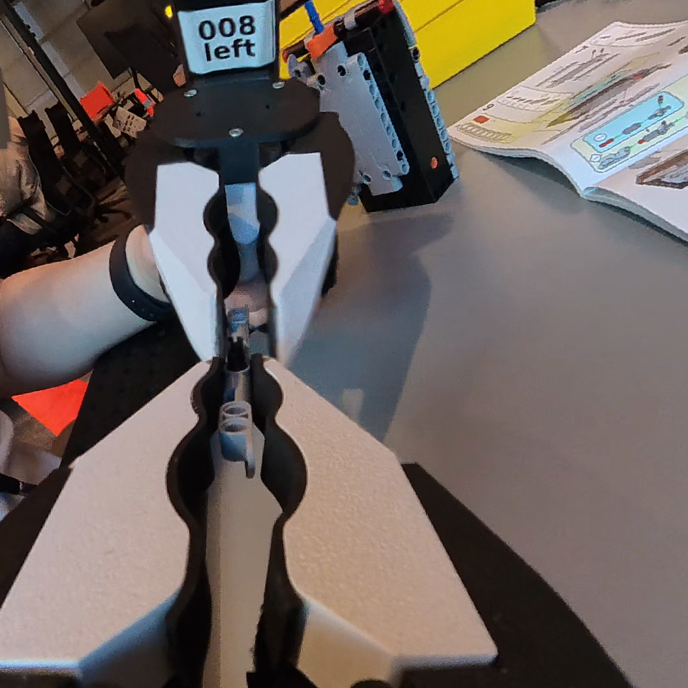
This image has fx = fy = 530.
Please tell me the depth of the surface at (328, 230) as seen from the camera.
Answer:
It's roughly 19.4 cm from the lens.
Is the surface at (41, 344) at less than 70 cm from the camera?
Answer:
Yes
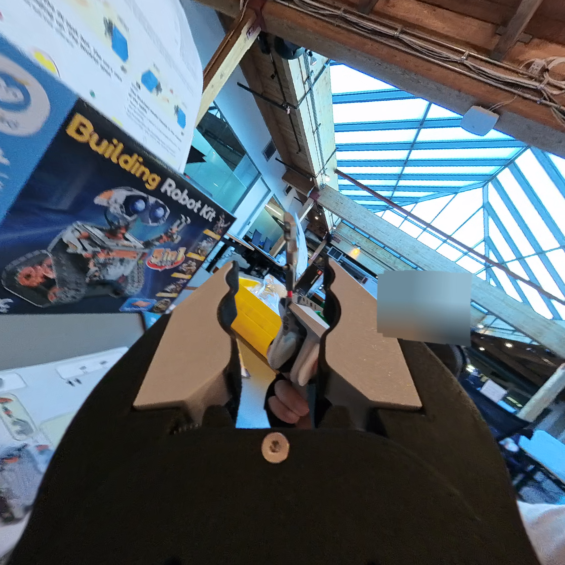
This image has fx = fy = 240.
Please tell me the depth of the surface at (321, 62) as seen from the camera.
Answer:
It's roughly 382.6 cm from the lens.
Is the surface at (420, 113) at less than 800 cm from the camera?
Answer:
Yes
